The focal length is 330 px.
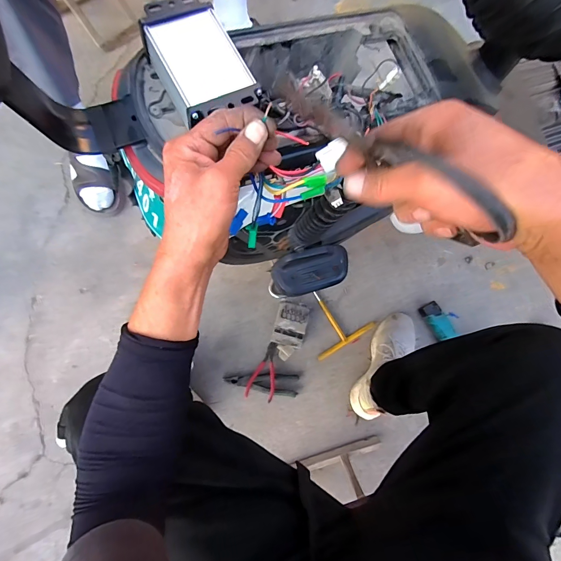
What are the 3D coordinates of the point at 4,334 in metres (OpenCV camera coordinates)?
(-0.720, 0.141, 0.837)

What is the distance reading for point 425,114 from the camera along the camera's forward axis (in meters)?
0.211

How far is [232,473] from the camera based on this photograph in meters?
0.413

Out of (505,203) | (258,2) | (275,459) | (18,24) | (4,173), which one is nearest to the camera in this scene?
(505,203)

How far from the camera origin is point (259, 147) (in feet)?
0.884

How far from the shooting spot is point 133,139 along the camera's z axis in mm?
320

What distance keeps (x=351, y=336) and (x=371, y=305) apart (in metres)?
0.099

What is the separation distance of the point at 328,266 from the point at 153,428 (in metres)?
0.458

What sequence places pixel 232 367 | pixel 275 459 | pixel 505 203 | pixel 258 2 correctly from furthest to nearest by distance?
1. pixel 258 2
2. pixel 232 367
3. pixel 275 459
4. pixel 505 203

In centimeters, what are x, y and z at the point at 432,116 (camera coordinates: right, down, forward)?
(9.0, -9.7, 20.6)

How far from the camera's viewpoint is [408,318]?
0.875m

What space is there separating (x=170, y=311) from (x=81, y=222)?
81.5cm

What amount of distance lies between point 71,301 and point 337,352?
71.4cm

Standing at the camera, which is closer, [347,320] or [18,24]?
[18,24]

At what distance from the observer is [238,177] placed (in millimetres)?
256

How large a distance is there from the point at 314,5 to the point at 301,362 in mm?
1154

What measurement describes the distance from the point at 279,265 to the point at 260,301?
255 millimetres

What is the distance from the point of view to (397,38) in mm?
411

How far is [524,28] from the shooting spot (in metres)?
0.295

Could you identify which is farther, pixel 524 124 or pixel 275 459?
pixel 524 124

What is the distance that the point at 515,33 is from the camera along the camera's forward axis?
0.997ft

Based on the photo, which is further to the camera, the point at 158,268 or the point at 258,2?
the point at 258,2

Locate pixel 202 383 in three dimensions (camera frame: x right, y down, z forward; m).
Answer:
(-0.201, 0.266, 0.834)
